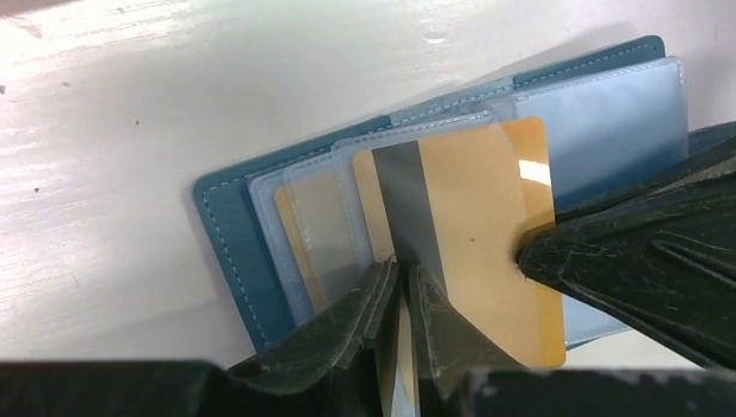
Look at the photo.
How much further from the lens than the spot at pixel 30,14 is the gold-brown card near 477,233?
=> Approximately 0.034 meters.
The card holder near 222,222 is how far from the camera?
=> Approximately 0.138 meters.
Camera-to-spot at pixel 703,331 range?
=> Approximately 0.128 meters.
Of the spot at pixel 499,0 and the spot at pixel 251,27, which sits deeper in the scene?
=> The spot at pixel 499,0.
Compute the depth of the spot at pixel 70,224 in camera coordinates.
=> Approximately 0.126 meters.
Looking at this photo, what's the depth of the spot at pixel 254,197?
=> Approximately 0.138 meters.
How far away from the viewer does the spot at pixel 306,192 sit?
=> Approximately 0.143 meters.
